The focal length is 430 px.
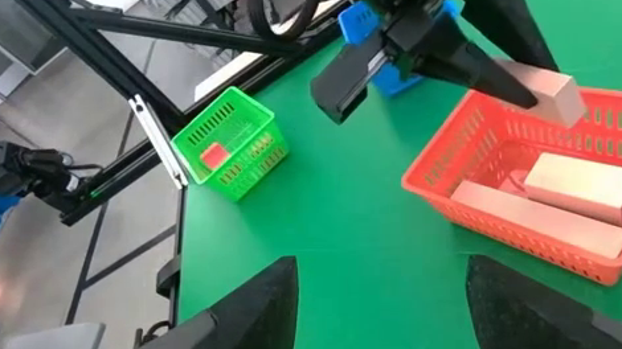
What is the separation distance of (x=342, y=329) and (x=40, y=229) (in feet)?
15.091

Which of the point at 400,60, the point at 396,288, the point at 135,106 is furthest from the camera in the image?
the point at 135,106

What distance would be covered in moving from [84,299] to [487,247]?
121.81 inches

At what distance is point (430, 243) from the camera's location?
1.079 ft

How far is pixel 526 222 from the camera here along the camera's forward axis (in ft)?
0.901

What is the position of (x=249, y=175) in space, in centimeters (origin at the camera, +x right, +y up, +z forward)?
(-7.0, -0.1, 50.1)

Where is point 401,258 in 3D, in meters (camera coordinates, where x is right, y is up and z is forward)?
(0.073, -0.067, 0.336)

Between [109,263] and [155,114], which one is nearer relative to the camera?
[155,114]

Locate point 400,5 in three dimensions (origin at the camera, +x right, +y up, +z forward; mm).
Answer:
(49, 91, 233)

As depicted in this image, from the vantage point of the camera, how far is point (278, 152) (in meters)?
0.507

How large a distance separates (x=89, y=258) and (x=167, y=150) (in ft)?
9.866

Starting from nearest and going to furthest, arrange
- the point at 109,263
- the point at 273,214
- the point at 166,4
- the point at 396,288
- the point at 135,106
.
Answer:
1. the point at 396,288
2. the point at 273,214
3. the point at 135,106
4. the point at 166,4
5. the point at 109,263

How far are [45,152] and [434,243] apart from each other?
0.674 m

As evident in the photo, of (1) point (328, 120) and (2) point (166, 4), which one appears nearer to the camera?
(1) point (328, 120)

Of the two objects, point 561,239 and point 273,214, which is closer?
point 561,239

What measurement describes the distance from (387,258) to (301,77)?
1.213ft

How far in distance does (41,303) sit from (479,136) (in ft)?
12.080

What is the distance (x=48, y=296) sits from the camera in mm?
3184

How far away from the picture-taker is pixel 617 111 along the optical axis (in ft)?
0.825

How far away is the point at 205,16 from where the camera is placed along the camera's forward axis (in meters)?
2.469

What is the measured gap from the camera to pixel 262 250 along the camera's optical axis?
0.440 metres

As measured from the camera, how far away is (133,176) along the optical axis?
779 millimetres

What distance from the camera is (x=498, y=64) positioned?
232 mm
